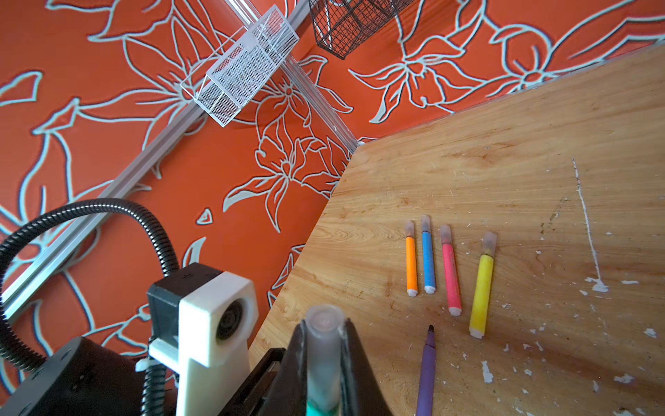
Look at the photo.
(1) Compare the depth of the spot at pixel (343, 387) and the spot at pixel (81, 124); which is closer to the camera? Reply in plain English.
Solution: That would be the spot at pixel (343, 387).
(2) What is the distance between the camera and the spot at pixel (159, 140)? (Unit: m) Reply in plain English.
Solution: Maybe 0.50 meters.
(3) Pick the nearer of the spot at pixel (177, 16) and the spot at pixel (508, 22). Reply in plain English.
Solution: The spot at pixel (508, 22), by the look of it.
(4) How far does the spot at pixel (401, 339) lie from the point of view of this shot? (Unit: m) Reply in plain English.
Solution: The spot at pixel (401, 339) sits about 0.34 meters away.
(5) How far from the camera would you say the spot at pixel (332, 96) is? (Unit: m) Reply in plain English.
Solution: The depth is 0.76 meters.
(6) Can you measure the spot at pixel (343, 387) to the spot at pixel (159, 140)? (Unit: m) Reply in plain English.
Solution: They're about 0.59 meters apart.
